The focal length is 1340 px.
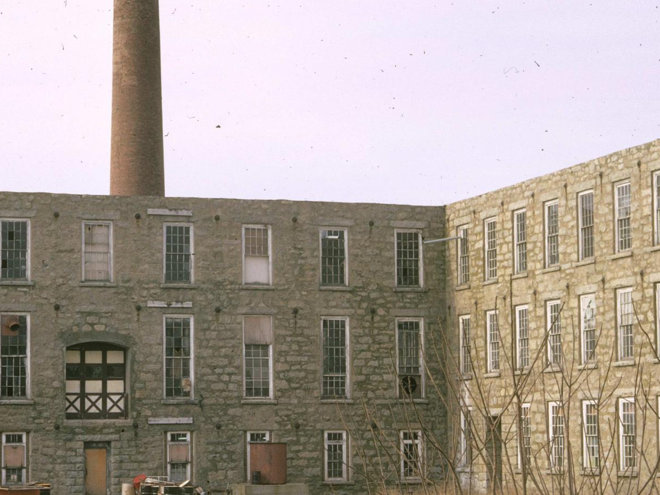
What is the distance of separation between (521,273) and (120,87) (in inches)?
584

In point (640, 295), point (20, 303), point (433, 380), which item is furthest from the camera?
point (20, 303)

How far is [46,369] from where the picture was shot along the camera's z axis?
39202mm

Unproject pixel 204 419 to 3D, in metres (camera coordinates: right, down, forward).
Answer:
(-3.78, 5.19, 40.28)

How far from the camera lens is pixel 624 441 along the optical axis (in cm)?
3372

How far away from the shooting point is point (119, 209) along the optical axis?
40.6m

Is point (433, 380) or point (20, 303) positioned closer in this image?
point (433, 380)

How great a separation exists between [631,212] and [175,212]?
14.2m

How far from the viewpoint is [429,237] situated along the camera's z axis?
4284 centimetres

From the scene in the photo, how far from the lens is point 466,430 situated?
580 inches

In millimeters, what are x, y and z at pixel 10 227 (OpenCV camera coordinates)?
(-9477, -601, 39472)

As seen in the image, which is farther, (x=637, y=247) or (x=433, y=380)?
(x=637, y=247)

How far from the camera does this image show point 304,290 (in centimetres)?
4175

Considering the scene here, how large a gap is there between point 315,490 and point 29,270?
1092 centimetres

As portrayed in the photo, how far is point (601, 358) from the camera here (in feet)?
99.8

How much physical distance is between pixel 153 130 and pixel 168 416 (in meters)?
9.66

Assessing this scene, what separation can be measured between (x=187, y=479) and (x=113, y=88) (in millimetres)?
13213

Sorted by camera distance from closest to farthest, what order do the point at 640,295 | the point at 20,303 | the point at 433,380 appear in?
1. the point at 433,380
2. the point at 640,295
3. the point at 20,303

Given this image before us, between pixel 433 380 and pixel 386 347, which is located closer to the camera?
pixel 433 380

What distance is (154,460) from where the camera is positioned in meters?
39.8

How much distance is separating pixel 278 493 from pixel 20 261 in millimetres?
10216

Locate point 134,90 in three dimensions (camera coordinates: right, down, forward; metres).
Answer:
(-6.40, -5.15, 43.78)

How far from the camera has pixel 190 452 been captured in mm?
40118
